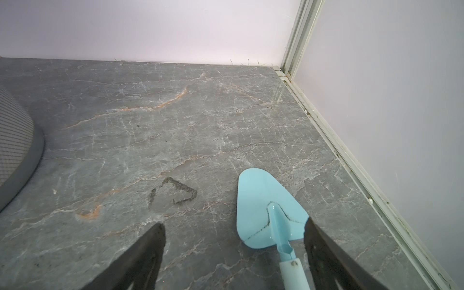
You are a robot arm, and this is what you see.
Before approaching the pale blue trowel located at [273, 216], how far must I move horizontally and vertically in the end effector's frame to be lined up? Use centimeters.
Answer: Right by 4 centimeters; down by 4 centimeters.
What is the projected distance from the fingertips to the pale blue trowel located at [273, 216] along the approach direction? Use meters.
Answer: About 0.04 meters.
